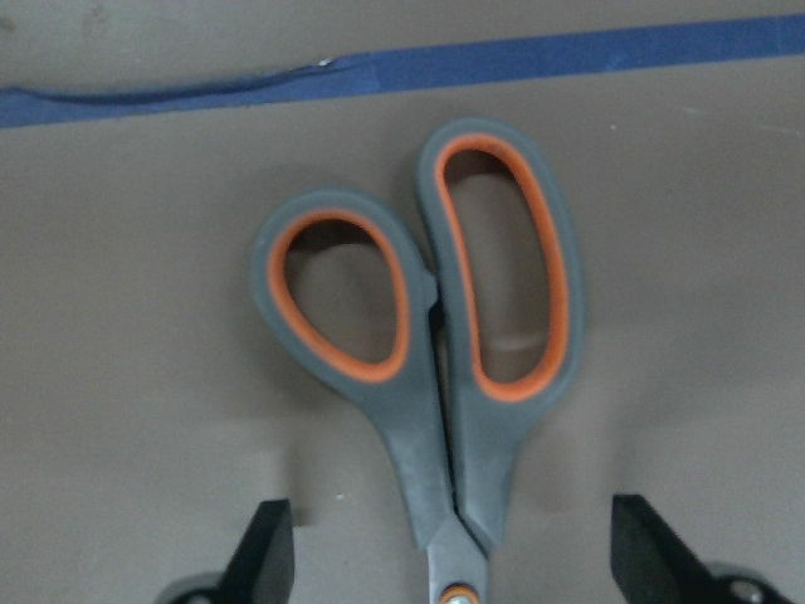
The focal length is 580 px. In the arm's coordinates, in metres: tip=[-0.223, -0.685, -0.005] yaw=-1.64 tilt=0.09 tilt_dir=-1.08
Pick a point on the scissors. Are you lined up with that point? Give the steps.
Scissors: pixel (457, 491)
Going straight down, the gripper lands at: (448, 514)
Offset right in the image ≈ 0.000 m
Offset up in the image ≈ 0.012 m
Image right, in the arm's axes = (cos(yaw), sin(yaw)) = (cos(-1.64), sin(-1.64)) = (-0.069, -0.998)
Image up, in the arm's axes = (-sin(yaw), cos(yaw)) = (0.998, -0.069)
Move = offset right × image right + offset up × image up = 0.000 × (-0.069, -0.998) + 0.012 × (0.998, -0.069) = (0.012, -0.001) m
Target = tip + move = (-0.223, -0.685) + (0.012, -0.001) = (-0.211, -0.686) m
Distance to move = √(0.012² + (-0.001)²) = 0.012 m
Lined up (within 0.02 m)? 0.012 < 0.02, so yes
